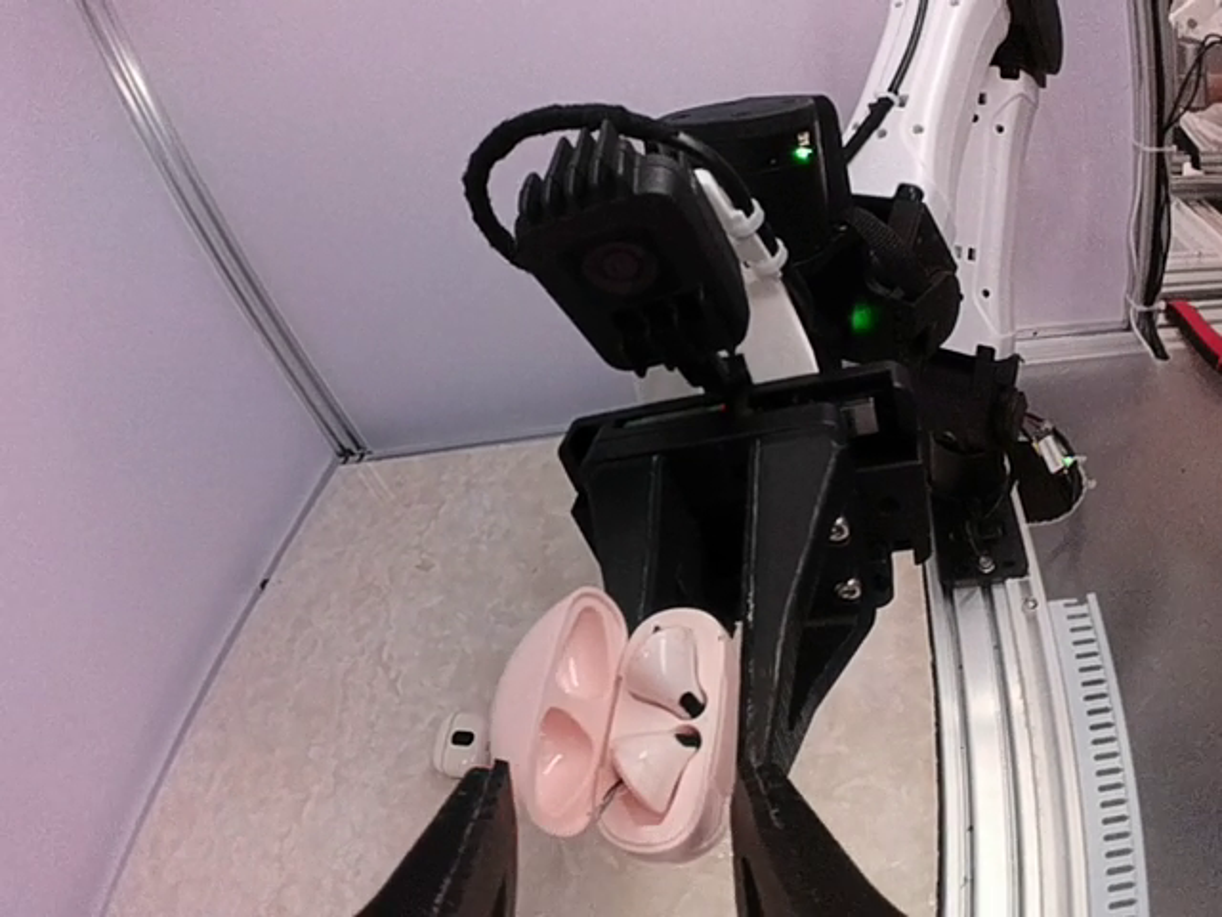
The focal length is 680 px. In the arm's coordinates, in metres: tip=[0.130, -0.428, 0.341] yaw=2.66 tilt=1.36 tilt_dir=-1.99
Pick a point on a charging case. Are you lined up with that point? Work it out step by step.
Charging case: at (562, 707)
Going straight down, the gripper lands at: (651, 827)
Gap right in the picture ~ -0.011 m
Gap up in the picture ~ 0.019 m
Picture right, in the arm's axes = (cos(yaw), sin(yaw)) = (cos(2.66), sin(2.66)) = (-0.886, 0.463)
Picture up, in the arm's axes = (-sin(yaw), cos(yaw)) = (-0.463, -0.886)
Move = gap right * picture right + gap up * picture up = -0.011 * (-0.886, 0.463) + 0.019 * (-0.463, -0.886) = (0.001, -0.022) m
New position = tip + move = (0.130, -0.428) + (0.001, -0.022) = (0.131, -0.450) m
Length of the move = sqrt(0.001**2 + (-0.022)**2) = 0.022 m
Lined up (within 0.02 m)? 0.022 >= 0.02, so no
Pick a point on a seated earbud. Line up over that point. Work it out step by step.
Seated earbud: at (659, 677)
Going straight down, the gripper lands at: (651, 827)
Gap right in the picture ~ 0.006 m
Gap up in the picture ~ 0.023 m
Picture right, in the arm's axes = (cos(yaw), sin(yaw)) = (cos(2.66), sin(2.66)) = (-0.886, 0.463)
Picture up, in the arm's axes = (-sin(yaw), cos(yaw)) = (-0.463, -0.886)
Move = gap right * picture right + gap up * picture up = 0.006 * (-0.886, 0.463) + 0.023 * (-0.463, -0.886) = (-0.016, -0.018) m
New position = tip + move = (0.130, -0.428) + (-0.016, -0.018) = (0.114, -0.446) m
Length of the move = sqrt((-0.016)**2 + (-0.018)**2) = 0.024 m
Lined up already (within 0.02 m)? 0.024 >= 0.02, so no
